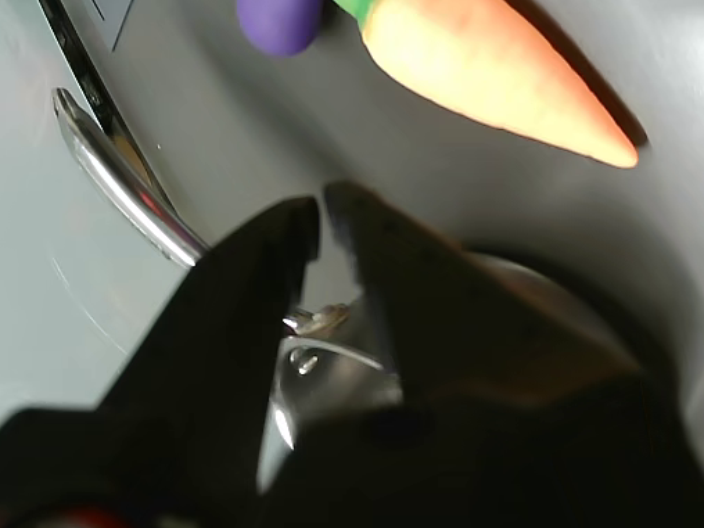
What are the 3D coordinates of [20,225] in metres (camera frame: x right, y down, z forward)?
(-0.324, -0.038, 0.508)

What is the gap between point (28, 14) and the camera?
51.3cm

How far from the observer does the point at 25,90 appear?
0.515 meters

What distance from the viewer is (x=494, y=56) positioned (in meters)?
0.197

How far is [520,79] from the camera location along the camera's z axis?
0.196m

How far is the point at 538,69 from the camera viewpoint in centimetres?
19.5

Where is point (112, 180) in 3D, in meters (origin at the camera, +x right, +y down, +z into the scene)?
(-0.129, -0.045, 0.301)

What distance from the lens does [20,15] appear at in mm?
509

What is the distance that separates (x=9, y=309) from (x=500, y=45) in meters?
0.502

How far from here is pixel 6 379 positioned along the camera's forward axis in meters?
0.487

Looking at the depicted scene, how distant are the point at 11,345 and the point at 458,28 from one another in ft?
1.634

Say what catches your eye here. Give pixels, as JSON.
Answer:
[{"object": "pan", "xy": [347, 367]}]

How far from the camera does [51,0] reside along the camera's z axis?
516 millimetres
